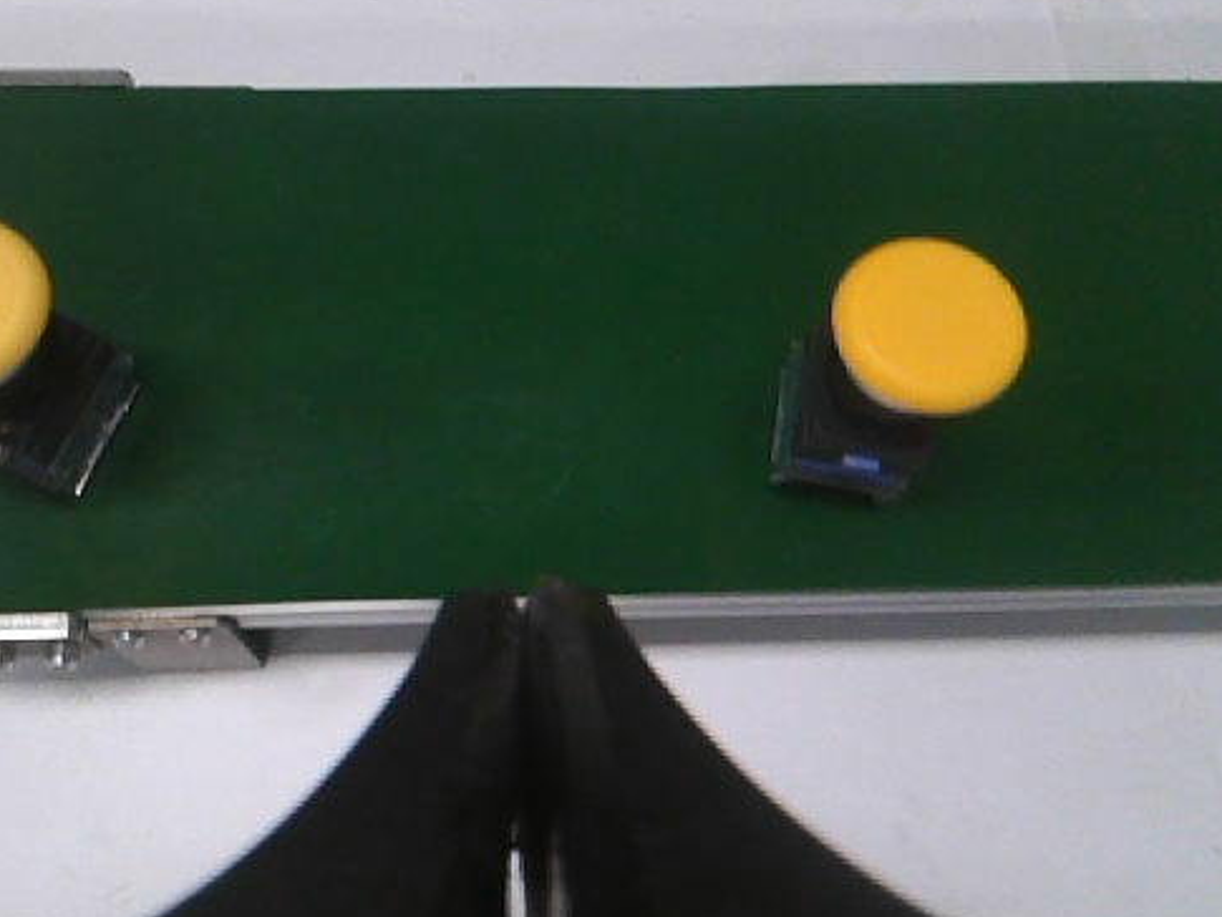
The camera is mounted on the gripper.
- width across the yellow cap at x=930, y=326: 3.8 centimetres
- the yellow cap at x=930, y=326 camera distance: 25.1 centimetres
